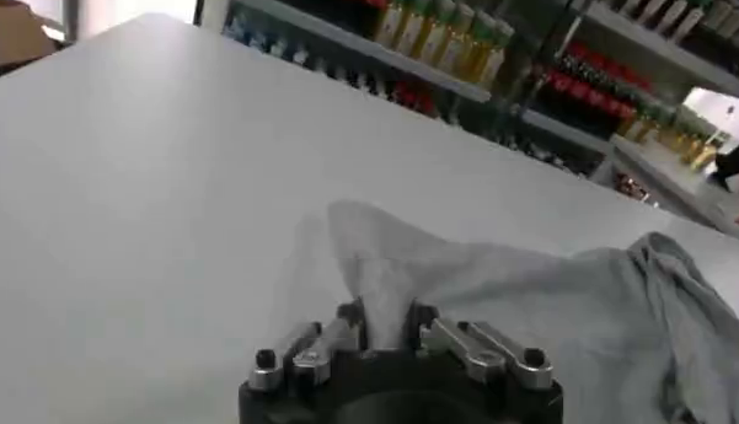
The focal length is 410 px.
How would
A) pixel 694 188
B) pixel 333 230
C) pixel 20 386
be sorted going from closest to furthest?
1. pixel 20 386
2. pixel 333 230
3. pixel 694 188

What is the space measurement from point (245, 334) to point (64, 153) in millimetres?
163

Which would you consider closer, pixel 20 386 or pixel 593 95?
pixel 20 386

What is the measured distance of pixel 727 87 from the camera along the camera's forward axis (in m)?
1.46

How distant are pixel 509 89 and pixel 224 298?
4.182 feet

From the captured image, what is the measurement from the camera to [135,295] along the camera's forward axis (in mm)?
185

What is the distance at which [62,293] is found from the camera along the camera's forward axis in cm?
17.1

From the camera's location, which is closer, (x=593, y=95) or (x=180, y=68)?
(x=180, y=68)

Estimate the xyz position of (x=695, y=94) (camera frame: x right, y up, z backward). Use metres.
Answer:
(1.408, 0.510, -1.770)

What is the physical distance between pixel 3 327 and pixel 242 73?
0.36 metres

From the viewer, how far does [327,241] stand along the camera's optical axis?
274mm

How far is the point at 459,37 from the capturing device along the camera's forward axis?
126.2cm

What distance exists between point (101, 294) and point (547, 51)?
1.29 metres

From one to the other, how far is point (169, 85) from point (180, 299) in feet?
0.81

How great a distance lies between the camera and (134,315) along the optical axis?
0.18m

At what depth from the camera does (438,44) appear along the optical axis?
127.2 centimetres

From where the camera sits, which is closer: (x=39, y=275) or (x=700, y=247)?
(x=39, y=275)

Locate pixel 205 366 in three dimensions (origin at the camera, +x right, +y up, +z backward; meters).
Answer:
(-0.070, -0.066, -0.171)

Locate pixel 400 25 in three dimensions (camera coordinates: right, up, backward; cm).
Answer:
(9.2, 56.6, -123.2)

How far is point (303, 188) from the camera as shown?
31.4 cm

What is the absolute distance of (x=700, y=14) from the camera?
1322 mm

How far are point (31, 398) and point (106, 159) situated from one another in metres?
0.16

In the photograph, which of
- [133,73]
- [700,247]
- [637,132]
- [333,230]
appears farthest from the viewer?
[637,132]
